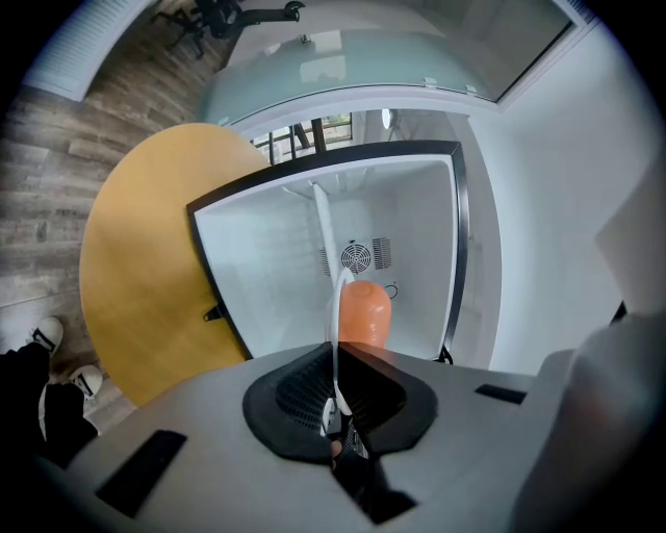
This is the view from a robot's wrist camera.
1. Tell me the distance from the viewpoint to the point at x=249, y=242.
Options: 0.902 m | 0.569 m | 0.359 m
0.359 m
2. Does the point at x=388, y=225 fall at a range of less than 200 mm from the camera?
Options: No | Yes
No
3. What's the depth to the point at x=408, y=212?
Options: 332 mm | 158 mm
332 mm
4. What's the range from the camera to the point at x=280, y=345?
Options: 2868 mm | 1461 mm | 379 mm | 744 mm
379 mm
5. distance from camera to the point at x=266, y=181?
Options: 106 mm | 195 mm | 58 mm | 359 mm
195 mm
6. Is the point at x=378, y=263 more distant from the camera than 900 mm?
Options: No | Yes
No
